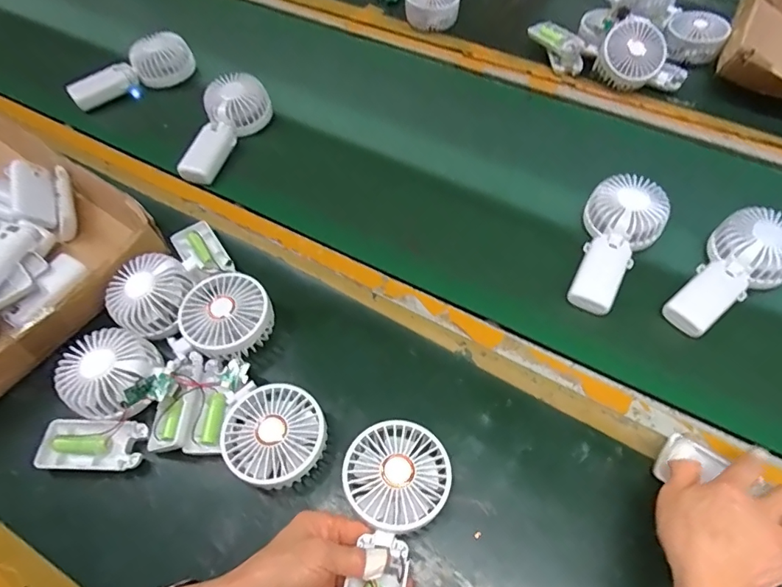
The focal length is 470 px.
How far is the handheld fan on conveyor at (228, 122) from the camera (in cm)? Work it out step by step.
Endpoints: (261, 82), (177, 171)
Physical span ~ 16.7 cm
Apparent span = sqrt((261 - 177)**2 + (171 - 82)**2) = 122 px
Distance from the camera = focal length * physical span / apparent span = 470 * 16.7 / 122 = 64.3 cm
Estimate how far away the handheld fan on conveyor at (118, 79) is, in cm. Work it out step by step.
Endpoints: (66, 92), (191, 51)
Physical span ~ 19.4 cm
Apparent span = sqrt((191 - 66)**2 + (92 - 51)**2) = 132 px
Distance from the camera = focal length * physical span / apparent span = 470 * 19.4 / 132 = 69.1 cm
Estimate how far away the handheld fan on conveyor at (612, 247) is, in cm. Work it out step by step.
Endpoints: (650, 179), (569, 302)
Physical span ~ 16.3 cm
Apparent span = sqrt((650 - 569)**2 + (302 - 179)**2) = 147 px
Distance from the camera = focal length * physical span / apparent span = 470 * 16.3 / 147 = 52.1 cm
